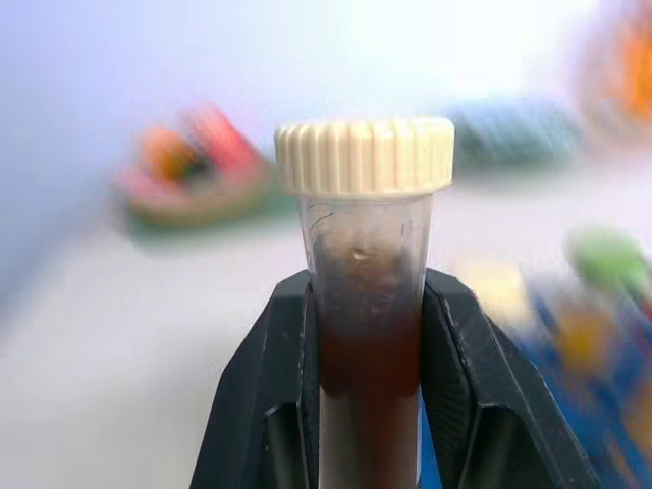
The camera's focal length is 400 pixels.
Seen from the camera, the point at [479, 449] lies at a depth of 6.1 cm.
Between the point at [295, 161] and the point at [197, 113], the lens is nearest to the point at [295, 161].
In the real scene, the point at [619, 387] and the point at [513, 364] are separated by 22.0 cm, point to point.
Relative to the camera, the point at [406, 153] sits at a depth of 6.7 cm.
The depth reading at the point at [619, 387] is 22.5 cm.
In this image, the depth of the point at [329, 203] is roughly 7.2 cm.
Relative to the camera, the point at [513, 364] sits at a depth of 6.3 cm.
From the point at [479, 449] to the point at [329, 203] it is 4.6 cm.
